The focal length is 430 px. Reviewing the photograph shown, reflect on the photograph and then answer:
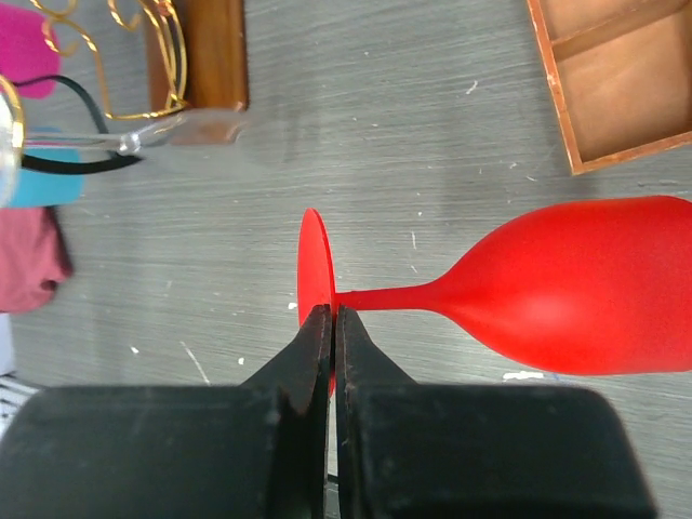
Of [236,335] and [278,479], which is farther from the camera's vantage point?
[236,335]

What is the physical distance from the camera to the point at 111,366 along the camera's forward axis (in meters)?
0.620

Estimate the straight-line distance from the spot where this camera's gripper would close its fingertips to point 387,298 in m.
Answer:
0.030

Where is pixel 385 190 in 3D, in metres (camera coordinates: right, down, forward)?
(0.042, -0.068, 0.395)

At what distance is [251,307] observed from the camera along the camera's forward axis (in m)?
0.486

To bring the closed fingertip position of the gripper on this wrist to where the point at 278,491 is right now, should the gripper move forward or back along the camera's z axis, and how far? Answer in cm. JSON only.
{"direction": "back", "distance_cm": 10.7}

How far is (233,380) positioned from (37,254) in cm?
35.5

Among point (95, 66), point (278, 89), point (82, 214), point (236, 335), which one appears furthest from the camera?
point (82, 214)

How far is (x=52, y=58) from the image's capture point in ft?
1.351

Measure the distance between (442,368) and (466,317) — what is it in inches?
9.65

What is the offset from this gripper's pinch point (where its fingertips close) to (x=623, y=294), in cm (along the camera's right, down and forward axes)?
(10.3, -0.7, 0.1)

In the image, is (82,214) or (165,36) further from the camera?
(82,214)

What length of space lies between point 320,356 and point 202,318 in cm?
45.9

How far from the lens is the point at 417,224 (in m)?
0.386

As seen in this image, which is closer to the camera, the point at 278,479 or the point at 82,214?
the point at 278,479

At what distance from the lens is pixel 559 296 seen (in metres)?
0.153

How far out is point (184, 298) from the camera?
0.532 metres

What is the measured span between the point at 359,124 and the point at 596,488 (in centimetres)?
39.4

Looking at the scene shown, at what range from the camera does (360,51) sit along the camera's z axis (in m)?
0.384

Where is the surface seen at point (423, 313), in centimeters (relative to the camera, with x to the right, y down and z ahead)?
(7.8, 4.5, 39.6)

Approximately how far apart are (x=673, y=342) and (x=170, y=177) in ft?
1.650

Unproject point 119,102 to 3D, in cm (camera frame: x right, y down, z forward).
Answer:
(-27.8, -20.4, 53.0)

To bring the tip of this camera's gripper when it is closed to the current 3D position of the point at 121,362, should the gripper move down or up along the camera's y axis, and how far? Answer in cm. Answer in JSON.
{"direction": "down", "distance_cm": 12.4}

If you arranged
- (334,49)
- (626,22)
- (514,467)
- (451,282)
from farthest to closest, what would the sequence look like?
(334,49)
(626,22)
(451,282)
(514,467)

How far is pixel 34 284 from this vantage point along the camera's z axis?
0.626m

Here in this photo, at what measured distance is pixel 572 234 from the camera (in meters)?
0.163

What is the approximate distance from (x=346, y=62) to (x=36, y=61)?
295 millimetres
